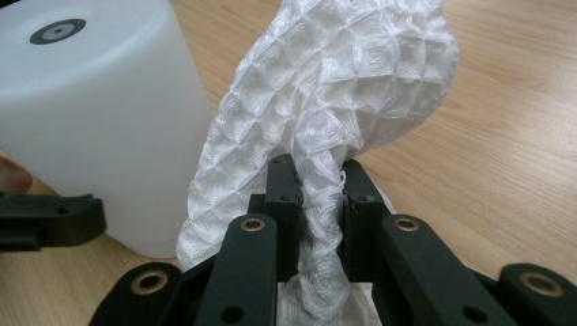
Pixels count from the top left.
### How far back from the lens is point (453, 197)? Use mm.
Point (453, 197) sits about 182 millimeters away.

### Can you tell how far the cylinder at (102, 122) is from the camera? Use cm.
I'd estimate 10.6 centimeters.

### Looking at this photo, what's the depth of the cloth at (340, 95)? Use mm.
Somewhere near 87 millimeters.

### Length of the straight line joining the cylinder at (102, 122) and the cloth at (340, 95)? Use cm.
My estimate is 8.5 centimeters.

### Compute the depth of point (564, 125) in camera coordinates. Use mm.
About 209 millimeters from the camera.

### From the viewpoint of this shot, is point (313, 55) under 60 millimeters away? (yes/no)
no

